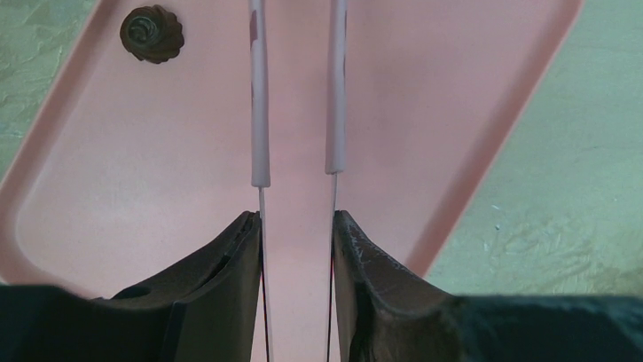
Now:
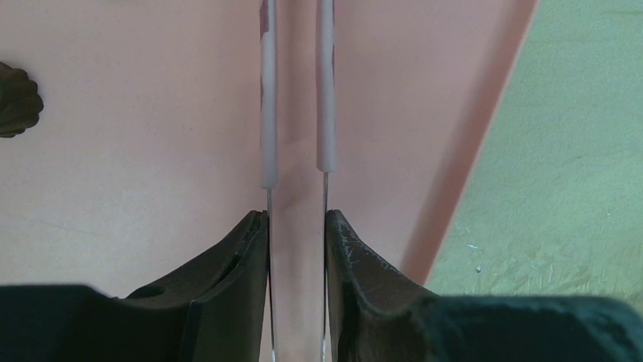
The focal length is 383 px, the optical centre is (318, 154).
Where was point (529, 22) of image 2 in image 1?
[569, 27]
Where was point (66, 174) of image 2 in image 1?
[193, 97]
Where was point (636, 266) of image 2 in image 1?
[633, 248]
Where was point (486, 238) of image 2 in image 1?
[508, 202]
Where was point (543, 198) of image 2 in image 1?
[560, 176]
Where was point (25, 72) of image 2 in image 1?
[175, 15]
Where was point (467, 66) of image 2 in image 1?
[513, 57]
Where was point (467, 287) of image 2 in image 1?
[486, 240]
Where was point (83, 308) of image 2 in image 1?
on the gripper
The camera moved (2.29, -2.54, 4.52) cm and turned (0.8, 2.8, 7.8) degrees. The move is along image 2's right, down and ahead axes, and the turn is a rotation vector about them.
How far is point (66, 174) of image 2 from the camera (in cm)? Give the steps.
In image 1: (193, 97)
Lens distortion: small
With the camera's turn undone = (193, 97) rotated by (-0.8, -2.8, -7.8) degrees = (166, 121)
Parallax in x = 166 − 66 = 100 px
Pixels from centre = 166 − 318 = -152 px
Depth = (focal length × move right − pixels from centre × move ahead) ÷ parallax = (383 × 2.29 − (-152) × 4.52) ÷ 100 = (877.07 − (-687.04)) ÷ 100 = 1564.11 ÷ 100 = 15.6 cm
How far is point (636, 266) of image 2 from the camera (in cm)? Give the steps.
In image 1: (633, 248)
Lens distortion: small
With the camera's turn undone = (633, 248) rotated by (-0.8, -2.8, -7.8) degrees = (613, 209)
Parallax in y = 209 − 266 = -57 px
Pixels from centre = 209 − 154 = 55 px
Depth = (focal length × move down − pixels from centre × move ahead) ÷ parallax = (383 × (-2.54) − 55 × 4.52) ÷ (-57) = (-972.82 − 248.6) ÷ (-57) = -1221.42 ÷ (-57) = 21.4 cm
